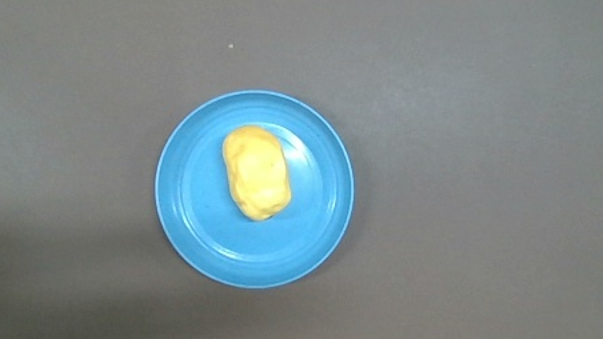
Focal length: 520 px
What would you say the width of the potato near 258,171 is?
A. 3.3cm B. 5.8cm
B. 5.8cm
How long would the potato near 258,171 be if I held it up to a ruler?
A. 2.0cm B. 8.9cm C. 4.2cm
B. 8.9cm
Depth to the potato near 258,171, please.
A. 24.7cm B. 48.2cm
B. 48.2cm
